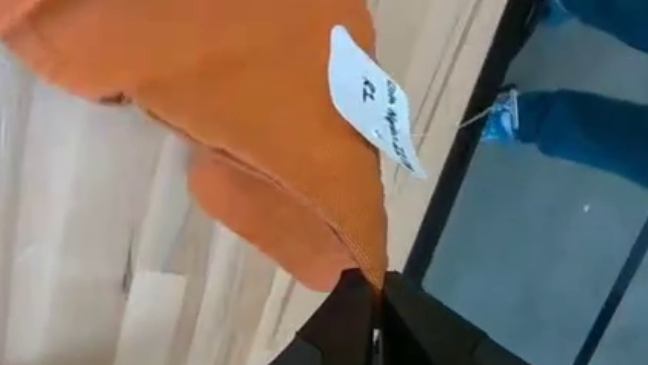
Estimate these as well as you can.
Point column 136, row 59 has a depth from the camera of 25.1cm.
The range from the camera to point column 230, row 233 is 31.8cm.
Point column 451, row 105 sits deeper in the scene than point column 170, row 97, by 9.5cm.
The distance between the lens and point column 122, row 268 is 30.4cm.
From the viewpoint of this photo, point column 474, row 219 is 124.4cm away.
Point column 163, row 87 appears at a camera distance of 24.4cm.
